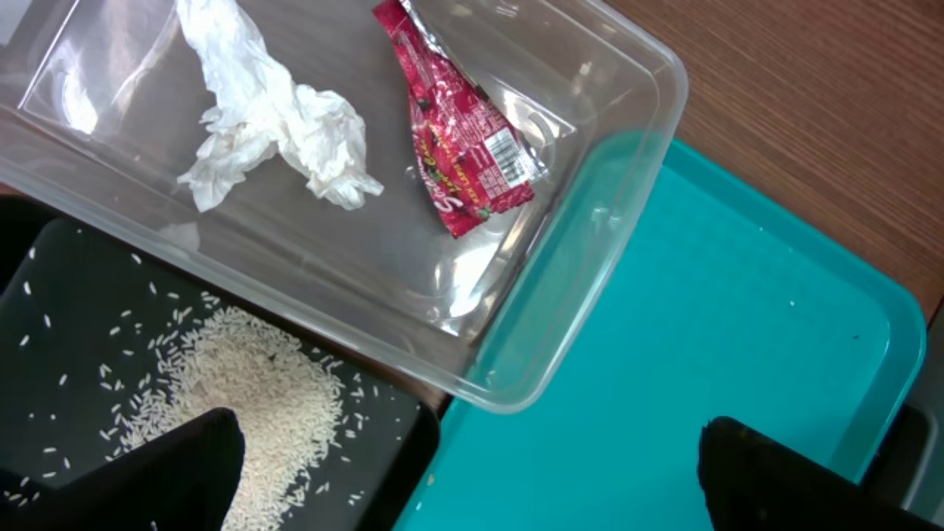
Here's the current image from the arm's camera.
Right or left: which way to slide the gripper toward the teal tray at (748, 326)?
right
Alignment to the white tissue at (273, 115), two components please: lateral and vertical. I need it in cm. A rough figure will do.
10 cm to the left / 3 cm up
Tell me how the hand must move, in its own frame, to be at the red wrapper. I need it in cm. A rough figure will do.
0 cm to the right / 0 cm up / 21 cm forward
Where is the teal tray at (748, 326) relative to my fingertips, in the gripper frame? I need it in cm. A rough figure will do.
20 cm to the right / 12 cm down / 23 cm forward
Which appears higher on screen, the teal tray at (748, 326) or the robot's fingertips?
the teal tray at (748, 326)
